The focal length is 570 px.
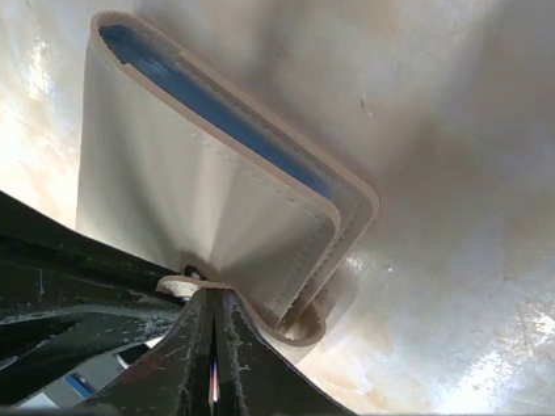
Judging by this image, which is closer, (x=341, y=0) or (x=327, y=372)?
(x=341, y=0)

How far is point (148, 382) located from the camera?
0.272 ft

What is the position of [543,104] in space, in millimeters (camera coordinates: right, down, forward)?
(42, -17, 94)

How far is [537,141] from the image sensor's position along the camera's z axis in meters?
0.098

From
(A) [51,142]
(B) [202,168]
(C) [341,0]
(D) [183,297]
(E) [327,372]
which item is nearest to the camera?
(C) [341,0]

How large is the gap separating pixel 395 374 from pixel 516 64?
88 millimetres

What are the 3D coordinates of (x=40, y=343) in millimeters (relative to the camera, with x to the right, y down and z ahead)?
(-55, 31, 125)

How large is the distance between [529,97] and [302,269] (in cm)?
5.6

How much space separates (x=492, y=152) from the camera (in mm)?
104

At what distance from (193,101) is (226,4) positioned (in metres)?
0.021

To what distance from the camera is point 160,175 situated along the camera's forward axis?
0.438 ft

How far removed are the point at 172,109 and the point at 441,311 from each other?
0.074m

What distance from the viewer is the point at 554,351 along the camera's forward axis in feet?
0.388

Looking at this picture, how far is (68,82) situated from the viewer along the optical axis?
166 millimetres

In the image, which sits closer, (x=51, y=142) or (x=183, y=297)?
(x=183, y=297)

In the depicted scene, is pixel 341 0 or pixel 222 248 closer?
pixel 341 0

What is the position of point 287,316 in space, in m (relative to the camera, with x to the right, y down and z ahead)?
(0.002, 0.027, 0.141)

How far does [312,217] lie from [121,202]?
5.9cm

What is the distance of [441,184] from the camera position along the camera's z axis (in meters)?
0.113

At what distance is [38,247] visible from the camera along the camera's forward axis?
117 millimetres

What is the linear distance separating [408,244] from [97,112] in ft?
0.259

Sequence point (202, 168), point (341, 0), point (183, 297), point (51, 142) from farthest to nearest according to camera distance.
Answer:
point (51, 142) → point (183, 297) → point (202, 168) → point (341, 0)

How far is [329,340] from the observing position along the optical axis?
16.0cm
